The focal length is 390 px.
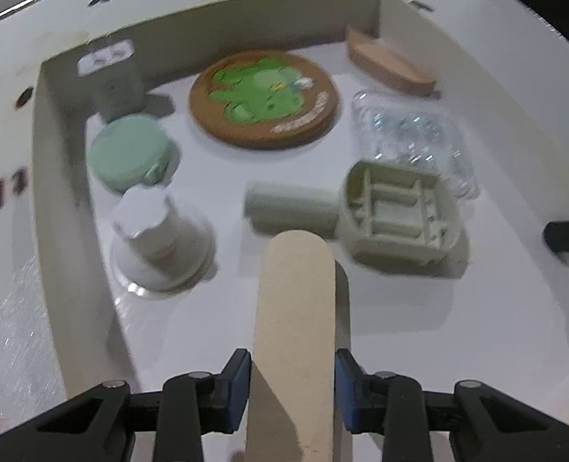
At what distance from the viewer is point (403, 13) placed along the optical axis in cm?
26.3

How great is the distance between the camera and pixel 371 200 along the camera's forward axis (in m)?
0.192

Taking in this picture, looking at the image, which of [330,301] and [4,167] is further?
[4,167]

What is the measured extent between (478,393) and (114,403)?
9.1 cm

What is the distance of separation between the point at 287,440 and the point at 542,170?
211 mm

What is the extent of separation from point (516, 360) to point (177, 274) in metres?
0.178

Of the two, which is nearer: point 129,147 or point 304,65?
point 129,147

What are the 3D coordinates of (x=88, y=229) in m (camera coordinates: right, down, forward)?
(-0.109, -0.003, 0.201)

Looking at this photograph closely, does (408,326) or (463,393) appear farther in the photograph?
(408,326)

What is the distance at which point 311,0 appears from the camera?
265 mm

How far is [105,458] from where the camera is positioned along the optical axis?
0.057 m

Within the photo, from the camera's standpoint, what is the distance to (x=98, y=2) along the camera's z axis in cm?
35.1

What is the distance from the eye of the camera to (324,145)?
0.234 meters

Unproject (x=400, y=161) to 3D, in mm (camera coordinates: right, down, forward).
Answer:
(71, -43, 231)

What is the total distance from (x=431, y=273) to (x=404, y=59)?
170 millimetres

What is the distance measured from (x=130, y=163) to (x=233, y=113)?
69 mm

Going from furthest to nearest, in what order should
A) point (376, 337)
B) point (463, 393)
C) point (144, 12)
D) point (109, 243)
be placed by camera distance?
point (144, 12)
point (109, 243)
point (376, 337)
point (463, 393)

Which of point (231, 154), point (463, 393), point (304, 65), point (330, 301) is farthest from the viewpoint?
point (304, 65)

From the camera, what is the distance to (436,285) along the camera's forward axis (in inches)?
7.49

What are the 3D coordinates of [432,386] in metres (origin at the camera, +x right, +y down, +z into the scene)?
(0.070, 0.072, 0.164)

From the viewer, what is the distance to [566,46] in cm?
36.1

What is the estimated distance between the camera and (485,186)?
0.226 metres

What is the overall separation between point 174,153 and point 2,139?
15.8 centimetres
